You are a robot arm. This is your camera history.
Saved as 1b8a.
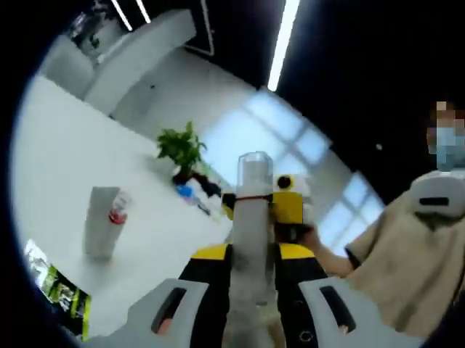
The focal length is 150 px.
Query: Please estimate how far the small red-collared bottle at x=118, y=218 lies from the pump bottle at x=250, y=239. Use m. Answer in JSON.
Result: {"estimate_m": 0.24}
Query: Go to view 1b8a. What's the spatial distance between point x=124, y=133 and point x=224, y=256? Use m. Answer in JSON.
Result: {"estimate_m": 1.22}
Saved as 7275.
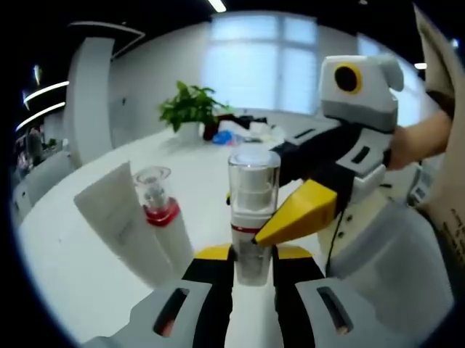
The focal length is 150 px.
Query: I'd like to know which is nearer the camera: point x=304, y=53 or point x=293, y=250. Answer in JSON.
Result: {"estimate": "point x=293, y=250"}
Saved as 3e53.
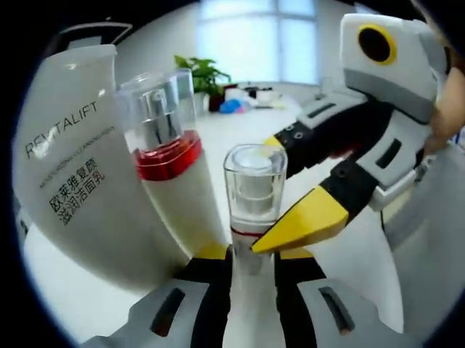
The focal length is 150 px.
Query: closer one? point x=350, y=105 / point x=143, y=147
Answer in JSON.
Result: {"estimate": "point x=143, y=147"}
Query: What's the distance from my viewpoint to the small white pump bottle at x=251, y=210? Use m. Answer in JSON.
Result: {"estimate_m": 0.07}
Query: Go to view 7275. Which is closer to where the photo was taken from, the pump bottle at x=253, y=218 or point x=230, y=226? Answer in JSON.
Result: {"estimate": "pump bottle at x=253, y=218"}
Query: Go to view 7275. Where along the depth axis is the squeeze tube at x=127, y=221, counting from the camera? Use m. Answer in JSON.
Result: {"estimate_m": 0.09}
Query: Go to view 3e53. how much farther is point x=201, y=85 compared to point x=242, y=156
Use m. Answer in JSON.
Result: {"estimate_m": 0.54}
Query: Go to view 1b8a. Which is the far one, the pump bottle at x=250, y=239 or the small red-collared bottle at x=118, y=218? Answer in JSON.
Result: {"estimate": "small red-collared bottle"}
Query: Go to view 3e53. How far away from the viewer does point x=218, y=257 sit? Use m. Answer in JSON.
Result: {"estimate_m": 0.09}
